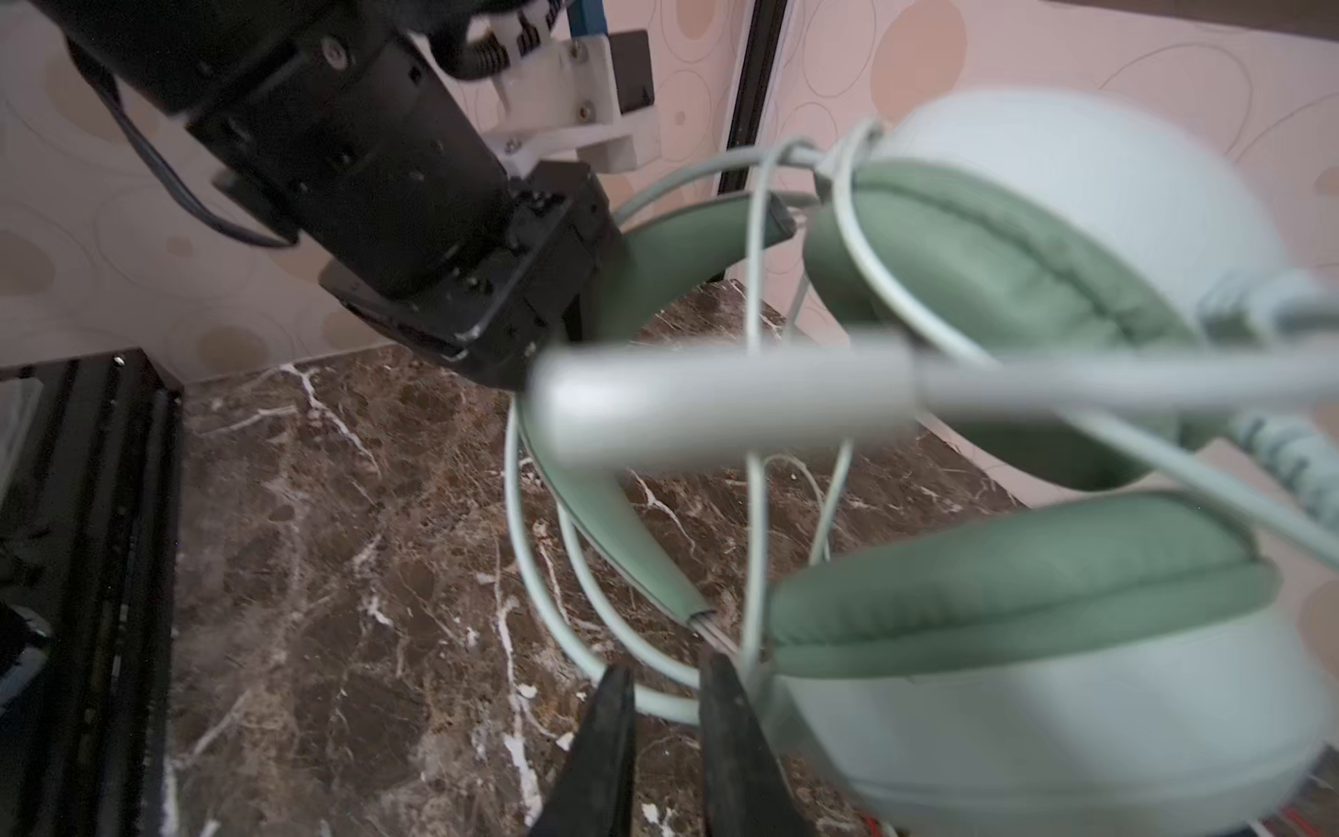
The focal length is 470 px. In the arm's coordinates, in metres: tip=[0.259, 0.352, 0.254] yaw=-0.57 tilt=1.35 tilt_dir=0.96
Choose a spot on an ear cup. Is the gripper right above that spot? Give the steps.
Ear cup: at (997, 236)
Spot straight below the gripper: below the picture
Offset right in the picture ~ 0.049 m
Offset up in the picture ~ 0.041 m
Picture right, in the arm's axes = (cos(yaw), sin(yaw)) = (cos(-0.57), sin(-0.57)) = (0.842, -0.540)
Picture up, in the arm's axes = (-sin(yaw), cos(yaw)) = (0.540, 0.842)
Move = offset right * picture right + offset up * picture up = 0.049 * (0.842, -0.540) + 0.041 * (0.540, 0.842) = (0.063, 0.008) m
Goal = tip + move = (0.259, 0.352) + (0.063, 0.008) = (0.322, 0.360) m
Distance to move = sqrt(0.063**2 + 0.008**2) = 0.064 m
Lined up (within 0.02 m)? 0.064 >= 0.02, so no
